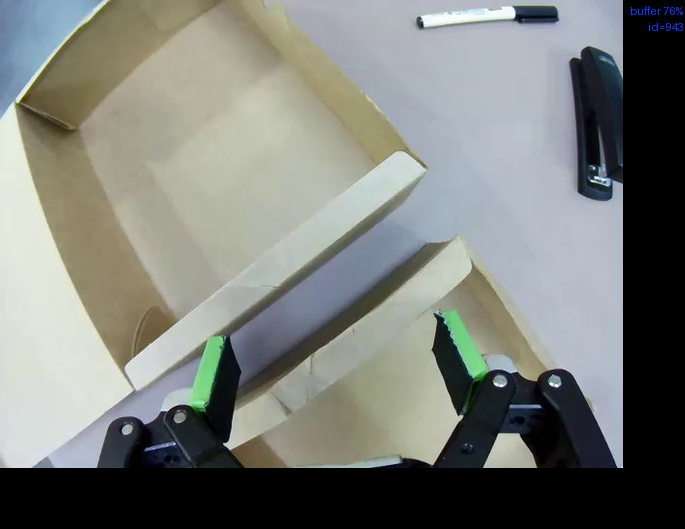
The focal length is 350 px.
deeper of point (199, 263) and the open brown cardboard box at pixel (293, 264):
point (199, 263)
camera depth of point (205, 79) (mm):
259
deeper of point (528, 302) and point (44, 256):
point (528, 302)
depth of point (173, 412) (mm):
88
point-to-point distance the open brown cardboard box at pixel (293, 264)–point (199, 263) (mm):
125
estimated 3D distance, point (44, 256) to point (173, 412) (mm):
156
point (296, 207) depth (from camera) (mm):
243
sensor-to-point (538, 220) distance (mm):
222
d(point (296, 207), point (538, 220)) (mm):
179
